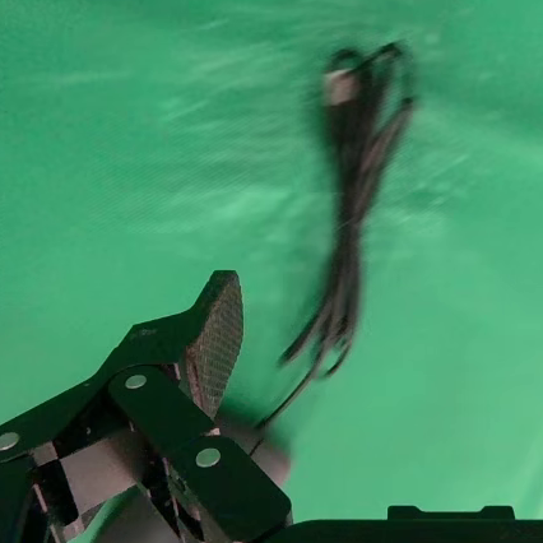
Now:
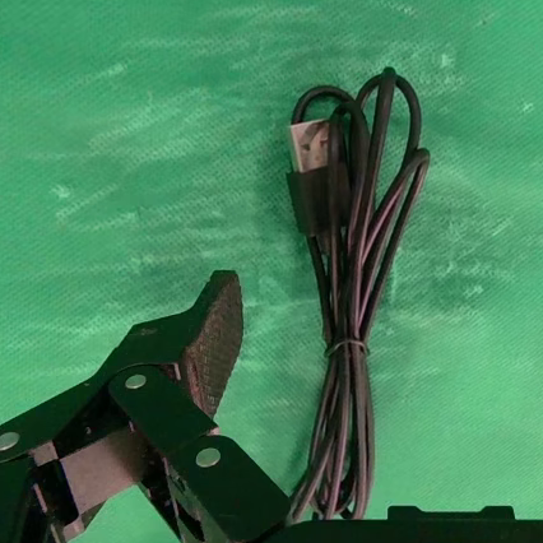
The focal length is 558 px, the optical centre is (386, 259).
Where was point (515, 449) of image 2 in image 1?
[457, 320]
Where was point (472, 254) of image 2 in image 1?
[438, 175]
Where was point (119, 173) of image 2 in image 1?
[207, 94]
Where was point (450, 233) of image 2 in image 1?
[424, 159]
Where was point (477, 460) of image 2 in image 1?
[430, 325]
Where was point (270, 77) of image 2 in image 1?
[313, 38]
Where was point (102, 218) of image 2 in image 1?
[192, 124]
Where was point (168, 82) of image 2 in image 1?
[246, 35]
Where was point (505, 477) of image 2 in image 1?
[448, 340]
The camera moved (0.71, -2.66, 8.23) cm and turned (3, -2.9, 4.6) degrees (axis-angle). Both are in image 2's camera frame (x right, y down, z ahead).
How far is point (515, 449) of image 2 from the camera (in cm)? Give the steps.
Same point in image 1: (457, 320)
Lens distortion: small
With the camera's turn undone = (457, 320) rotated by (-3, 2.9, -4.6) degrees = (492, 343)
Disparity in y = 343 - 449 = -106 px
Pixels from centre = 343 - 259 = 84 px
Depth = (focal length * move down - pixels from centre * move ahead) / disparity = (558 * (-2.66) - 84 * 8.23) / (-106) = (-1484.28 - 691.32) / (-106) = -2175.6 / (-106) = 20.5 cm
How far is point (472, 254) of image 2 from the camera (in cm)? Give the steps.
Same point in image 1: (438, 175)
Lens distortion: small
With the camera's turn undone = (438, 175) rotated by (-3, 2.9, -4.6) degrees = (460, 199)
Disparity in y = 199 - 254 = -55 px
Pixels from centre = 199 - 259 = -60 px
Depth = (focal length * move down - pixels from centre * move ahead) / disparity = (558 * (-2.66) - (-60) * 8.23) / (-55) = (-1484.28 - (-493.8)) / (-55) = -990.48 / (-55) = 18.0 cm
